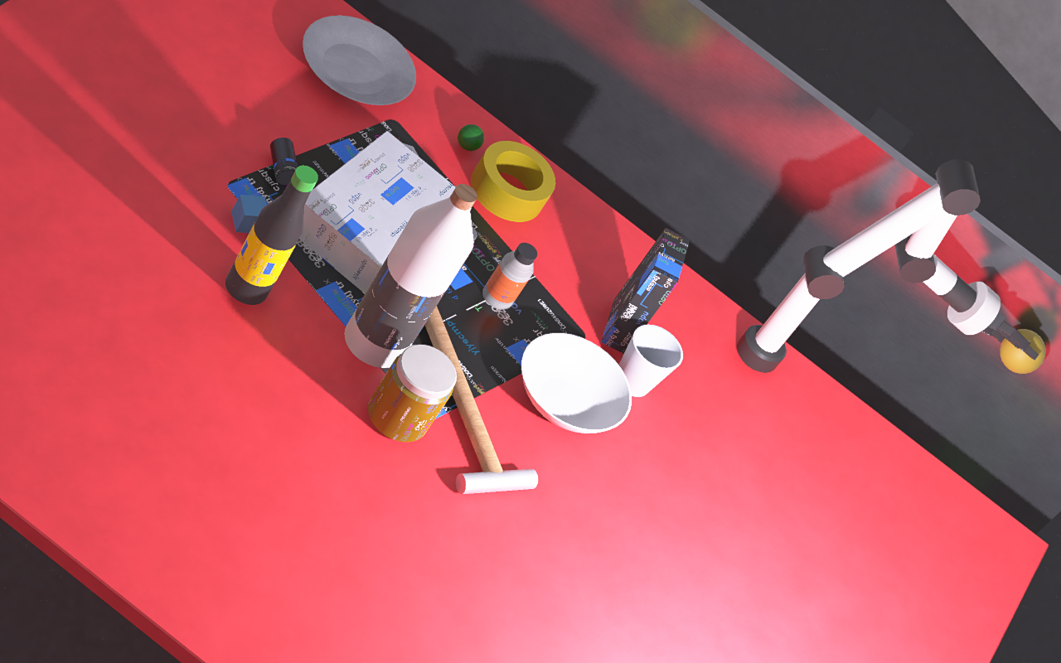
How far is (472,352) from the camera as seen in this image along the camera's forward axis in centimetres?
312.8

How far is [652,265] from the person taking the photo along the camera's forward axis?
3.155 metres

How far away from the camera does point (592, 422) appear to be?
3.131 metres

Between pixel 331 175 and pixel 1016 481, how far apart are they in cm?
120.8

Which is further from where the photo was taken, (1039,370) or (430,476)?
(1039,370)

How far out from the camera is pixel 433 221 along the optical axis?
286.7 cm

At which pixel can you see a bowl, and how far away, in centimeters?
[575, 384], 316.9 centimeters

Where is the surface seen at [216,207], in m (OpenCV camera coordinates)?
(-0.426, -0.168, 3.093)

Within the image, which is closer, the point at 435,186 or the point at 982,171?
the point at 435,186

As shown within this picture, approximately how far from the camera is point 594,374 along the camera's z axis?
317.5 centimetres

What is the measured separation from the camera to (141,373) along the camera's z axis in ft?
9.387

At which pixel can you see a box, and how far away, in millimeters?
[369,207], 3129 millimeters

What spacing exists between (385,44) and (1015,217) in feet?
7.598

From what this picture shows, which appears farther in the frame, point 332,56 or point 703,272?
point 703,272

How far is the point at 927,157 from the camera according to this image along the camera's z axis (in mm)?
5299

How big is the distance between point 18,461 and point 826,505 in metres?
1.166

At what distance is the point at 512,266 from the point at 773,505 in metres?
0.497

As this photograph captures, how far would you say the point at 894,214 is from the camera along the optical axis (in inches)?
124.07

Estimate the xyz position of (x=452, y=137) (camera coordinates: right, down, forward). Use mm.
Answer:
(-115, -288, 3386)
